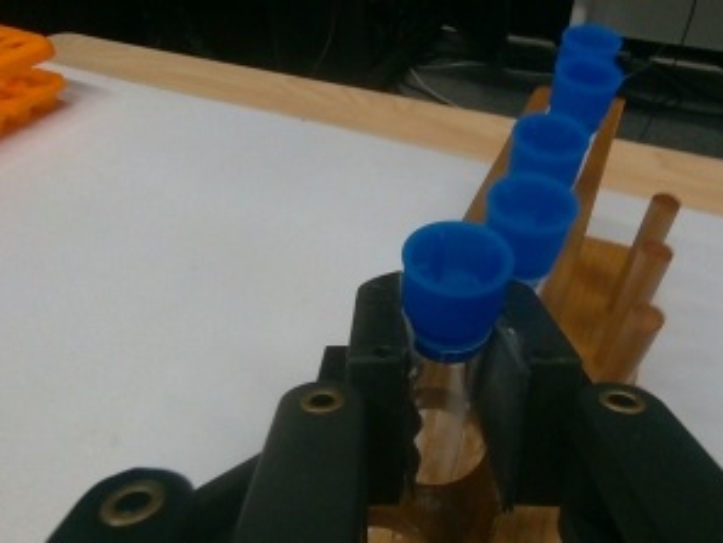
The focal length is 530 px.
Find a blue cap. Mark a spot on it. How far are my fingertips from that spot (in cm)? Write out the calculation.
Where the fingertips would meet: at (430, 322), depth ~ 11.2 cm
Blue cap: at (458, 261), depth ~ 8.4 cm
Forward = object depth - fingertip depth = 8.4 - 11.2 = -2.8 cm
Right of the fingertips ~ 0.2 cm
Down from the fingertips ~ -1.1 cm
Distance = sqrt(forward**2 + right**2 + down**2) = sqrt((-2.8)**2 + 0.2**2 + (-1.1)**2) = 3.0 cm
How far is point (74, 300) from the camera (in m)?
0.260
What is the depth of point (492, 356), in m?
0.086
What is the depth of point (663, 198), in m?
0.182
